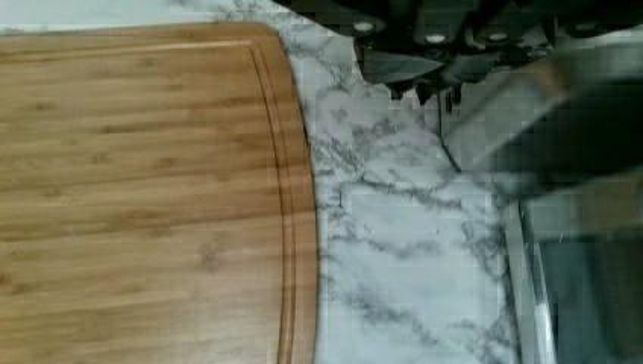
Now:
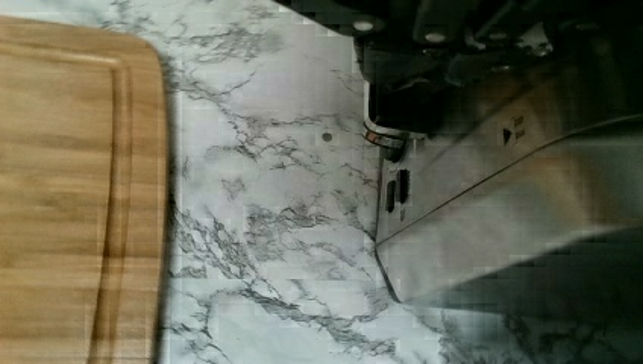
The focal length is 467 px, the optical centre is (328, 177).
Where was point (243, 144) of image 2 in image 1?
[339, 84]
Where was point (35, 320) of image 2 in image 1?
[248, 208]
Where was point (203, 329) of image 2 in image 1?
[339, 205]
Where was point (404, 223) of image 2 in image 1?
[460, 118]
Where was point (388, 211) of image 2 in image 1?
[448, 113]
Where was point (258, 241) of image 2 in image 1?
[362, 148]
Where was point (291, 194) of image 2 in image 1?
[378, 113]
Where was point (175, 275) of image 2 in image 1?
[315, 175]
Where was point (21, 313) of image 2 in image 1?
[239, 205]
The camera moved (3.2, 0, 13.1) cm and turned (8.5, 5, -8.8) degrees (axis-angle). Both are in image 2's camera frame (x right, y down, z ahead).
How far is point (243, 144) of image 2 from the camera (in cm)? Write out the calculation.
In image 1: (339, 84)
Lens distortion: small
Corrected for the turn = (339, 84) rotated by (-8.5, -5, 8.8) degrees = (307, 154)
Parallax in x = 307 − 243 = 64 px
Pixels from centre = 307 − 328 = -21 px
Depth = (focal length × move right − pixels from centre × move ahead) / parallax = (467 × 3.2 − (-21) × 13.1) / 64 = (1494.4 − (-275.1)) / 64 = 1769.5 / 64 = 27.6 cm
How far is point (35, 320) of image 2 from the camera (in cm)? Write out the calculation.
In image 1: (248, 208)
Lens distortion: small
Corrected for the turn = (248, 208) rotated by (-8.5, -5, 8.8) degrees = (194, 263)
Parallax in x = 194 − 35 = 159 px
Pixels from centre = 194 − 328 = -134 px
Depth = (focal length × move right − pixels from centre × move ahead) / parallax = (467 × 3.2 − (-134) × 13.1) / 159 = (1494.4 − (-1755.4)) / 159 = 3249.8 / 159 = 20.4 cm
